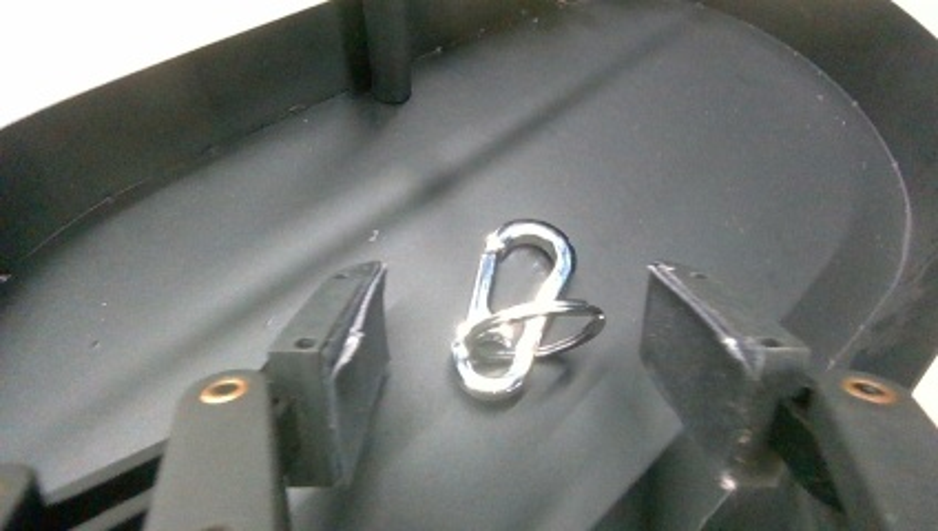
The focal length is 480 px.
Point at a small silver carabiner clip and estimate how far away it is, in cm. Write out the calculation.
Location: (487, 326)
Edge pixels: (480, 263), (545, 355)
Apparent span = √((545 - 480)² + (355 - 263)²) = 113 px
True span ≈ 2.9 cm
Depth = focal length · true span / apparent span = 480 · 2.9 / 113 = 12.3 cm
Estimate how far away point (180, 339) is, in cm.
10.9
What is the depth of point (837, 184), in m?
0.16
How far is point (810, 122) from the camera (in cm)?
17.1
